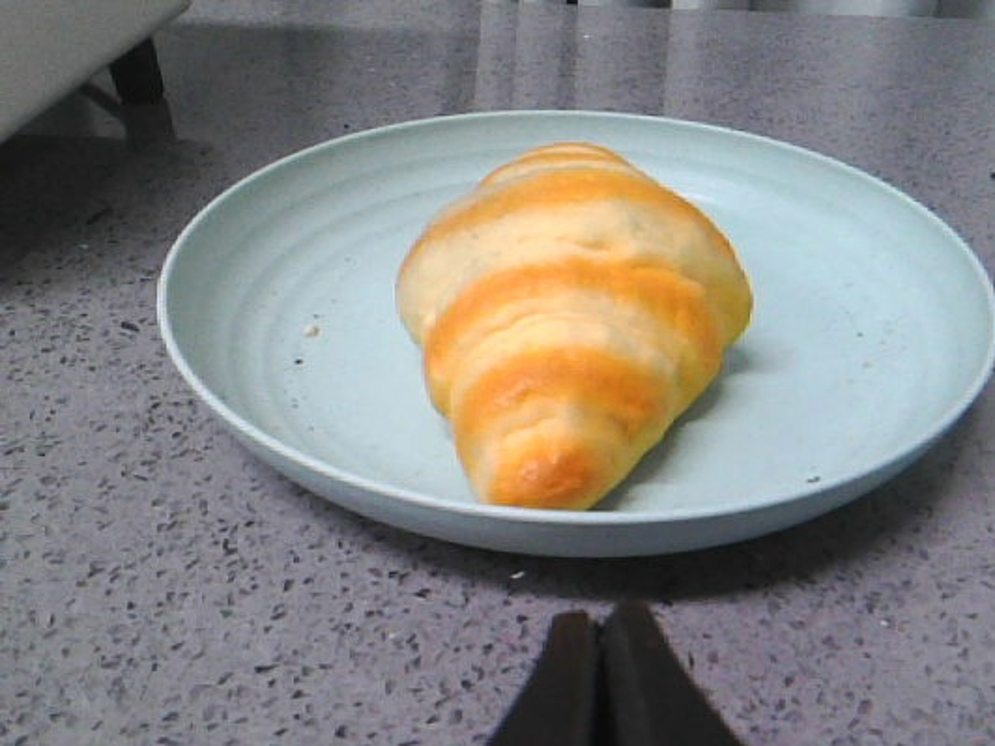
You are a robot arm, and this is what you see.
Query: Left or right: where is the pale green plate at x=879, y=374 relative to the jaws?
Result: The answer is right.
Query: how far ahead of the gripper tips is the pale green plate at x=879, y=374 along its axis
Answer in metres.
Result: That'd be 0.129 m.
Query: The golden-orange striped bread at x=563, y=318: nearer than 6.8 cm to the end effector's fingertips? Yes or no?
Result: No
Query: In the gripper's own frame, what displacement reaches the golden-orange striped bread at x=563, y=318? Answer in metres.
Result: It's 0.008 m to the left, 0.025 m up and 0.092 m forward.
